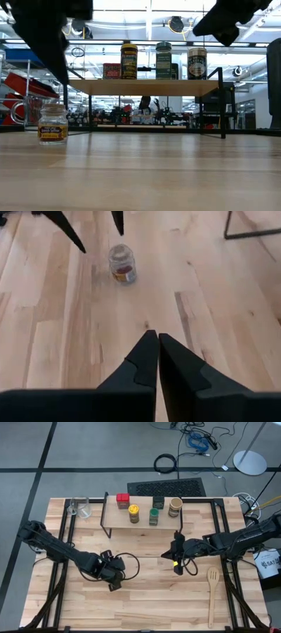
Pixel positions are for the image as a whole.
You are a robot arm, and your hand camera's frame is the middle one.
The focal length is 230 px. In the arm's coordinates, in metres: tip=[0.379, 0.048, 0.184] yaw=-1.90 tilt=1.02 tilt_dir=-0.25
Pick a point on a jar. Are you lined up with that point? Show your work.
Jar: at (122, 264)
Going straight down, the gripper lands at: (168, 421)
Offset right in the picture ≈ -0.052 m
Offset up in the picture ≈ 0.207 m
Picture right, in the arm's axes = (cos(yaw), sin(yaw)) = (cos(-1.90), sin(-1.90)) = (-0.323, -0.946)
Picture up, in the arm's axes = (-sin(yaw), cos(yaw)) = (0.946, -0.323)
Move = offset right × picture right + offset up × picture up = -0.052 × (-0.323, -0.946) + 0.207 × (0.946, -0.323) = (0.213, -0.018) m
New position = tip + move = (0.379, 0.048) + (0.213, -0.018) = (0.592, 0.030) m
Length of the move = √(0.213² + (-0.018)²) = 0.214 m
Lined up (within 0.02 m)? 0.214 ≥ 0.02, so no
